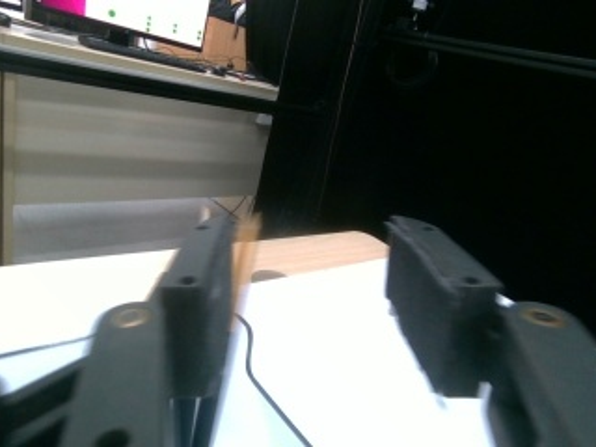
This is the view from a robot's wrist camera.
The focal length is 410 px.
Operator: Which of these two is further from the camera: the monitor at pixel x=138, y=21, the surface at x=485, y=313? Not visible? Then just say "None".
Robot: The monitor at pixel x=138, y=21
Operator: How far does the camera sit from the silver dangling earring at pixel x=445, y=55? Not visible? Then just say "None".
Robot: None
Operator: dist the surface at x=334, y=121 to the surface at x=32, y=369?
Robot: ~1.29 meters
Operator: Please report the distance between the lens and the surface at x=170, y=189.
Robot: ~1.61 meters
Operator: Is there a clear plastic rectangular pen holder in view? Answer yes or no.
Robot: No
